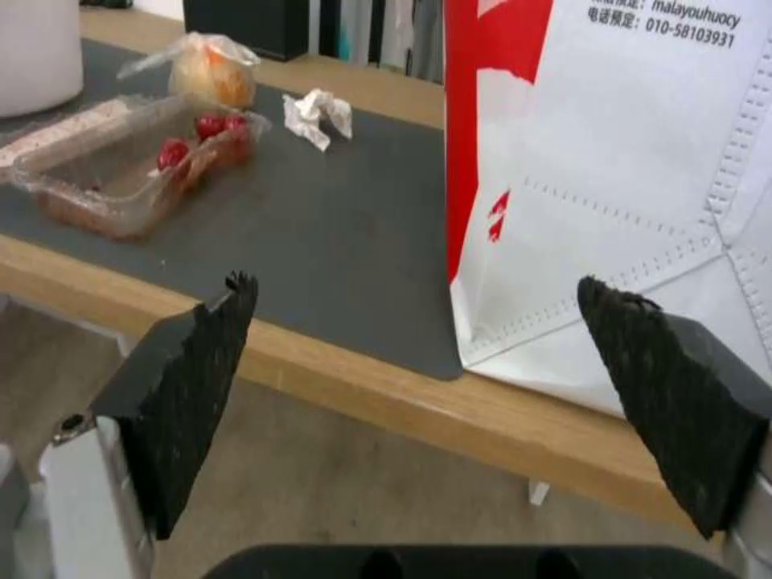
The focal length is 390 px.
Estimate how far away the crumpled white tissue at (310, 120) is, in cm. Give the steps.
Real size: about 8.3 cm
Opposite edges: (283, 122), (352, 118)
Size in pixels = sqrt((352 - 283)^2 + (122 - 118)^2) = 69 px
Distance from the camera = focal length * real size / size in pixels = 390 * 8.3 / 69 = 46.9 cm
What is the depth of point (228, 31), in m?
0.725
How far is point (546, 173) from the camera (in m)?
0.202
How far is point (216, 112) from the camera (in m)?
0.426
